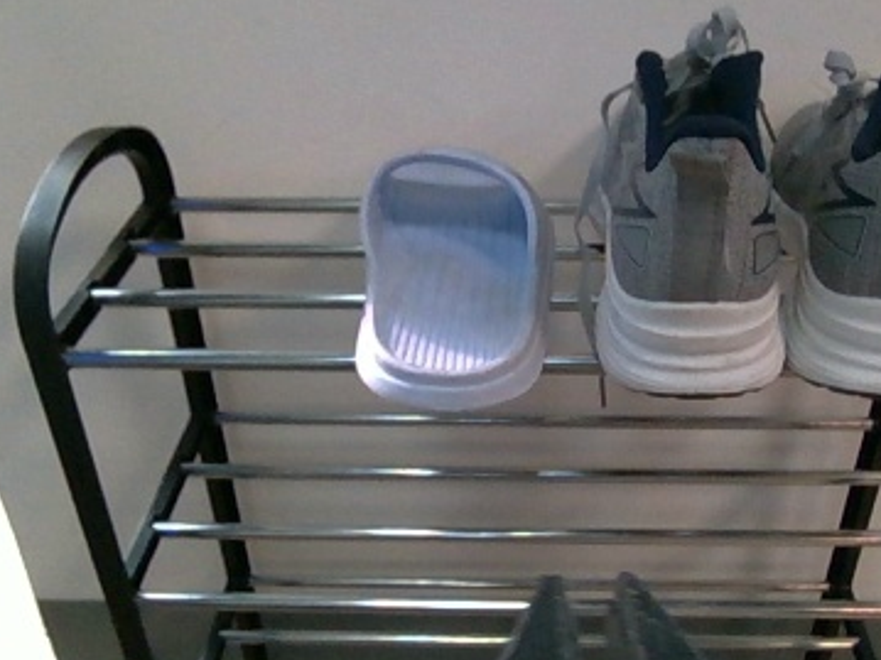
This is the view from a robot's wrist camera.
Find the true width of the pale blue slipper at (455,276). (Unit: centimeters) Digits only.
Answer:
8.8
How much distance separates the camera from the pale blue slipper at (455,276)? (Unit: centimeters) Digits only.
Answer:
47.9
